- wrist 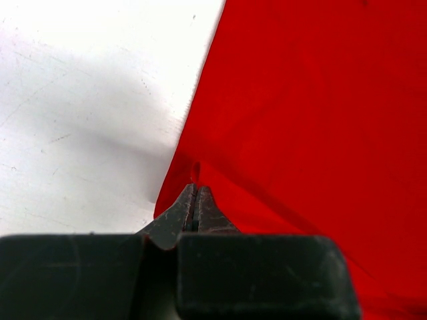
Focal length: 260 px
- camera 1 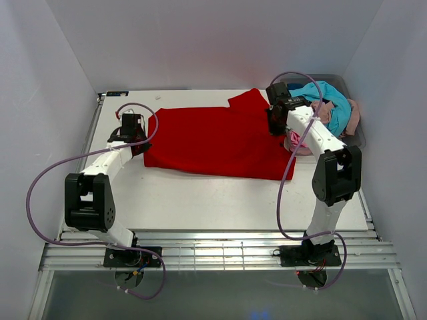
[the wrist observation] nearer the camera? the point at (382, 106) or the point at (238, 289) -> point at (238, 289)
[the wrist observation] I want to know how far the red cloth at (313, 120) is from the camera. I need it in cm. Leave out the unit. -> 23.6
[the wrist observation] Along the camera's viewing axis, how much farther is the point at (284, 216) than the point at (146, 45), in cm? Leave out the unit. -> 5.1
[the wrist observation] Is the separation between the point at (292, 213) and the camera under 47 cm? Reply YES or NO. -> YES
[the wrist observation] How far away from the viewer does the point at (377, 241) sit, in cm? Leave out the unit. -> 27.3
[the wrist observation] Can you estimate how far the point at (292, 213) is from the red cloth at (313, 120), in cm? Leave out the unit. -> 9.1
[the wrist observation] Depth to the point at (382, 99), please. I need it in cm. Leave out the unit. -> 24.2
